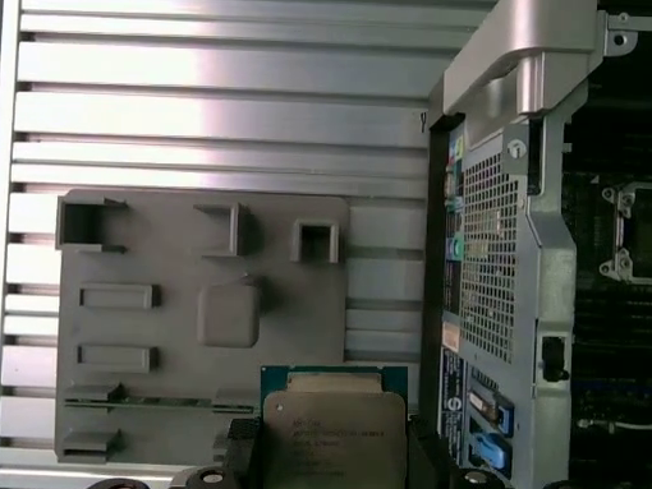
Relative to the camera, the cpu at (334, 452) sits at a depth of 15 centimeters.
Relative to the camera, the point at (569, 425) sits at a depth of 23 centimeters.
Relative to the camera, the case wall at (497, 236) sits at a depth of 28 centimeters.
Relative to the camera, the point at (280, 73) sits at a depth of 39 centimeters.
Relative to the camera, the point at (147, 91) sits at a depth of 39 centimeters.
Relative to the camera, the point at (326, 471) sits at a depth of 15 centimeters.
